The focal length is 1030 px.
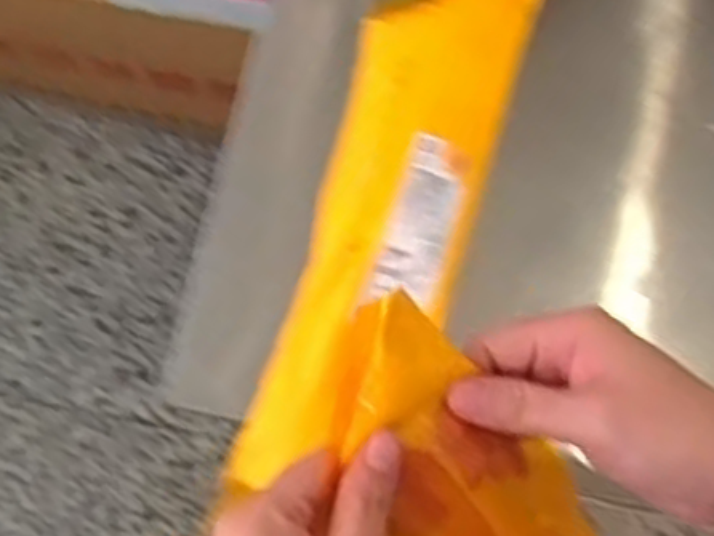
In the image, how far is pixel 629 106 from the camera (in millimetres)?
740

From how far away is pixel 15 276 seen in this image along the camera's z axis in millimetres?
1480

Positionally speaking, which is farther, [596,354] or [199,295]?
[199,295]

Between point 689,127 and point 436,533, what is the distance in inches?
14.85

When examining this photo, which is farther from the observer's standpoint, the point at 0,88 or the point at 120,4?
the point at 0,88

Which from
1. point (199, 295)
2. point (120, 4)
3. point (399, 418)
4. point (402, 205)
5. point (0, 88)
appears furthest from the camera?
point (0, 88)

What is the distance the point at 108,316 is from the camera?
1.462 meters

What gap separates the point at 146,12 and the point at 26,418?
0.622 metres

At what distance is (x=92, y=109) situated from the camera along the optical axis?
1.509m

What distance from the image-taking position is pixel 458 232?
63.5cm

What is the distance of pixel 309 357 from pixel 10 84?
103.4 centimetres

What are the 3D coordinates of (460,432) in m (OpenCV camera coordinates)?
(0.041, 0.064, 0.419)

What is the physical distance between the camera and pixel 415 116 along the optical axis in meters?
0.639

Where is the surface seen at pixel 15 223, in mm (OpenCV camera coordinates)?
(-493, -68, 1494)

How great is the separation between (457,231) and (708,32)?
0.222m

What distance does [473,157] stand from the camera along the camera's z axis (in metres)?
0.657

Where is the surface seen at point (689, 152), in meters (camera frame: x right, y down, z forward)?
(0.219, -0.077, 0.673)

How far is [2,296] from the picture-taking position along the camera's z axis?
1.473m

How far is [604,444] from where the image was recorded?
0.395 m

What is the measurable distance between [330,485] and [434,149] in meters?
0.291

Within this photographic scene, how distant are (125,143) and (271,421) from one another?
98.8 cm

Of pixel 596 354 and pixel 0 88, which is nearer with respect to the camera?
pixel 596 354

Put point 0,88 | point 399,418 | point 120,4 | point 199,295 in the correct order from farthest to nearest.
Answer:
point 0,88 > point 120,4 > point 199,295 > point 399,418
